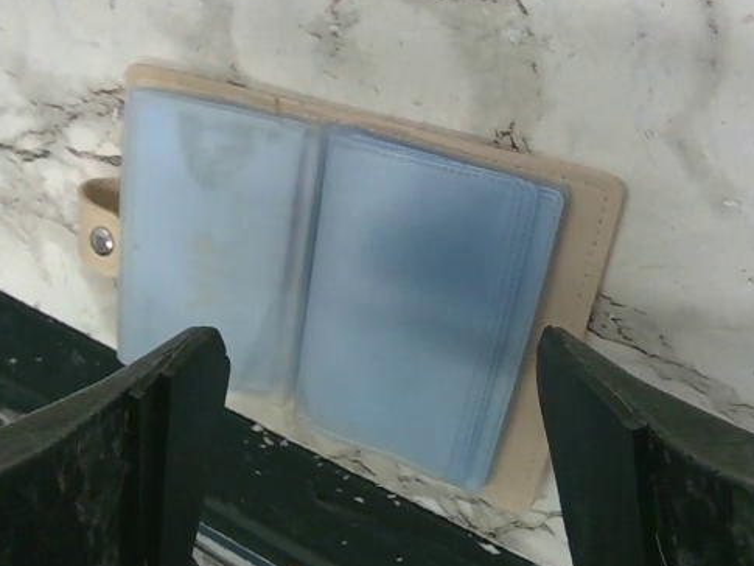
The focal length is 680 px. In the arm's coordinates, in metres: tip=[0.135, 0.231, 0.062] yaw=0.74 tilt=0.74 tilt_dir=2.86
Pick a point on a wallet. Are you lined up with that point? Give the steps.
Wallet: at (377, 246)
Spot straight below the gripper: (451, 289)
Error right in the image ~ -0.024 m
Error up in the image ~ 0.010 m
Image right, in the arm's axes = (cos(yaw), sin(yaw)) = (cos(0.74), sin(0.74)) = (0.738, 0.674)
Image up, in the arm's axes = (-sin(yaw), cos(yaw)) = (-0.674, 0.738)
Move = error right * image right + error up * image up = -0.024 * (0.738, 0.674) + 0.010 * (-0.674, 0.738) = (-0.024, -0.009) m
New position = tip + move = (0.135, 0.231) + (-0.024, -0.009) = (0.111, 0.222) m
Length of the move = sqrt((-0.024)**2 + (-0.009)**2) = 0.026 m
Lined up (within 0.02 m)? 0.026 >= 0.02, so no
